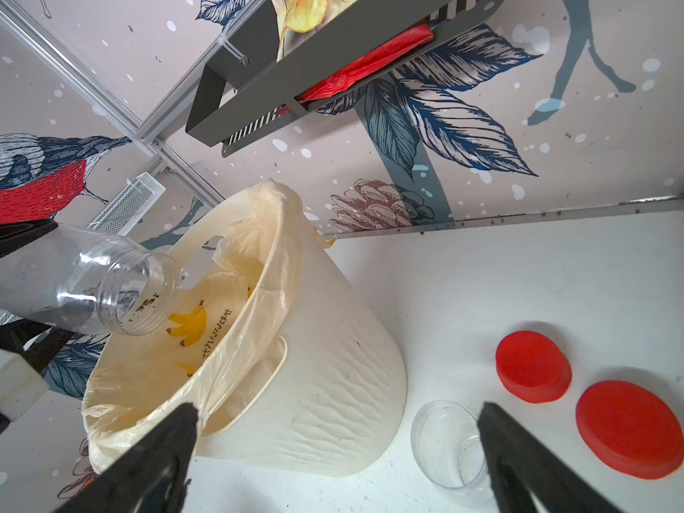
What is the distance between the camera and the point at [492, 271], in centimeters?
About 44.3 centimeters
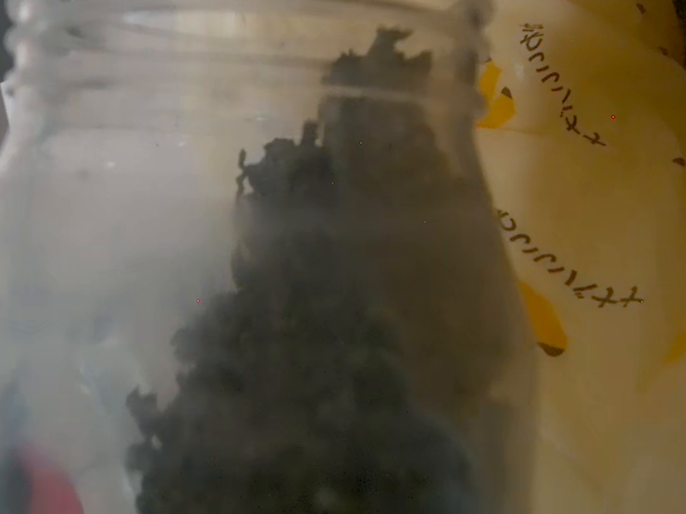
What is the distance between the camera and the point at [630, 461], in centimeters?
About 16.0 centimeters
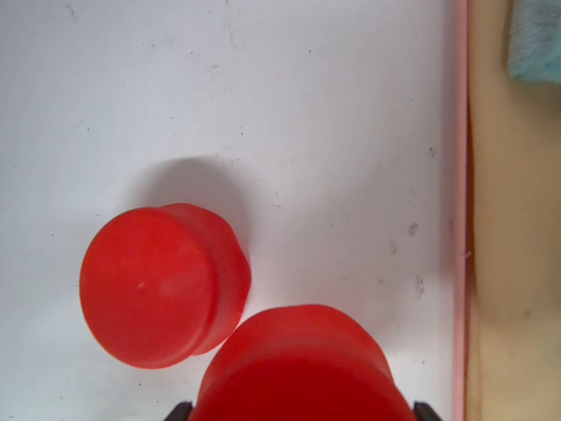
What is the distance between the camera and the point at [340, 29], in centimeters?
About 15.7 centimeters
